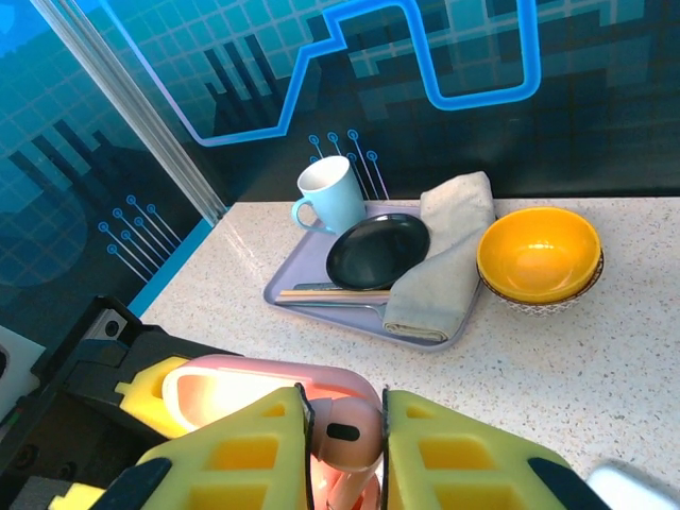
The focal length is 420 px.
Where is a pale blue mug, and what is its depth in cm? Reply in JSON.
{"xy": [329, 186], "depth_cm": 58.1}
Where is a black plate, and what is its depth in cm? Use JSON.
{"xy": [372, 255], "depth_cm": 58.4}
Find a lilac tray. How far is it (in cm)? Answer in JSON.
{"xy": [303, 266], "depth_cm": 64.2}
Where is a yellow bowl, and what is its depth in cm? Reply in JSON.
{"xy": [539, 254], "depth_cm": 44.1}
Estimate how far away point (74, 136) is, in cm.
70.0
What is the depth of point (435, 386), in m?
0.431
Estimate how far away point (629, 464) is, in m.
0.323
